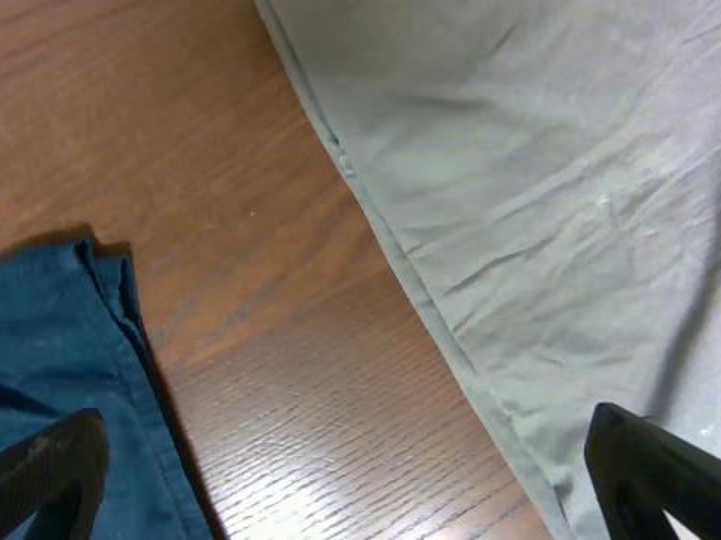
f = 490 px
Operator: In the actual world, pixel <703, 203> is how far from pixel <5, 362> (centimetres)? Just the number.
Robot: 40.0
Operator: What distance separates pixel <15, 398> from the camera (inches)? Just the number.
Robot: 10.3
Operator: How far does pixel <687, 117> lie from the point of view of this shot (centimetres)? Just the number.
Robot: 27.5
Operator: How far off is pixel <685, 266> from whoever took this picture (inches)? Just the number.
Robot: 11.0
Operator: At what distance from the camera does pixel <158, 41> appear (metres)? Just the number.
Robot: 0.264
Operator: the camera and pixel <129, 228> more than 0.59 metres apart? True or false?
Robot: false
